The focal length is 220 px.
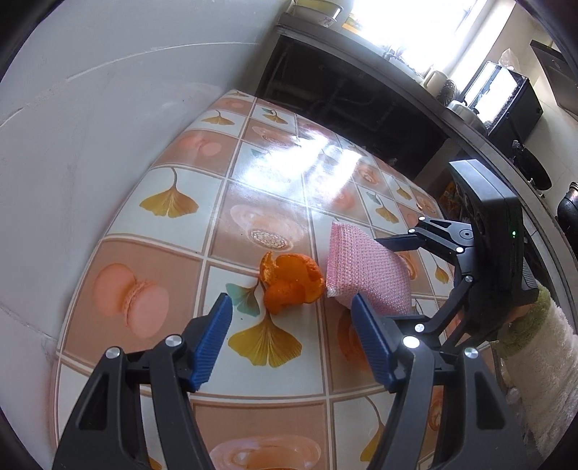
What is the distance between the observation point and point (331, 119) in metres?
1.24

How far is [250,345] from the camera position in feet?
0.47

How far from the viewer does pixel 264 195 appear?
24.2 cm

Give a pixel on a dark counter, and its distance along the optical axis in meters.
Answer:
(379,72), 0.745 meters

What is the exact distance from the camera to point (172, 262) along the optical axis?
15.2 centimetres

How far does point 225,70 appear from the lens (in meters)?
0.39

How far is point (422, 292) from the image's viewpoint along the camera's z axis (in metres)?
0.26

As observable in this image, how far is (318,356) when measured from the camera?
158 mm

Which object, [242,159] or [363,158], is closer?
[242,159]

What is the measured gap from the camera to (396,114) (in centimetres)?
110.1

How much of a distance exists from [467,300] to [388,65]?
1.08m

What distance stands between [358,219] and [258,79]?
3.144 feet

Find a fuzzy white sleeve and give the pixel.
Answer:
(542, 361)

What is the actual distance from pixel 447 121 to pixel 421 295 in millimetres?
1059

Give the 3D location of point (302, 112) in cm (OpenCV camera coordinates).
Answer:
(9.3, -87.5, 129.4)

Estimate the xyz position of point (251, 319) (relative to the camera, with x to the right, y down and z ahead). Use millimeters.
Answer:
(-28, 56, 155)

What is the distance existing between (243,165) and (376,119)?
4.225ft

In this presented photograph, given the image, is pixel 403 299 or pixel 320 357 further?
pixel 403 299

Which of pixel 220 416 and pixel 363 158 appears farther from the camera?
pixel 363 158

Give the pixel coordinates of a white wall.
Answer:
(90, 108)

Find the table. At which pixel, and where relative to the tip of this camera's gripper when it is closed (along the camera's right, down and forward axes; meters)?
[274, 173], offset (-0.019, -0.125, 0.145)

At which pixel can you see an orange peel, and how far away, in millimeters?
[290, 281], 161 millimeters

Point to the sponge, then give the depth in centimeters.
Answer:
(365, 271), 18.0 centimeters
